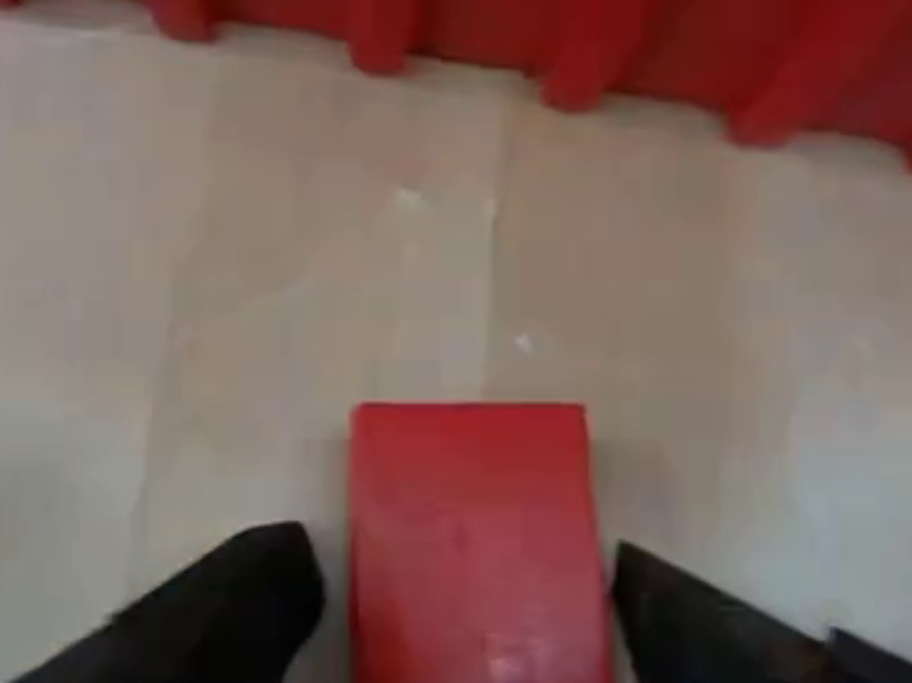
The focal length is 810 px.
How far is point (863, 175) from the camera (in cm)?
12.0
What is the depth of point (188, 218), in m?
0.110
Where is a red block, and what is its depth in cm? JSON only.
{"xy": [479, 619], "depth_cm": 8.4}
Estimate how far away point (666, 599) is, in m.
0.089
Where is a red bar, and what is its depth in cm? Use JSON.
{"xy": [614, 1], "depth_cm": 10.2}
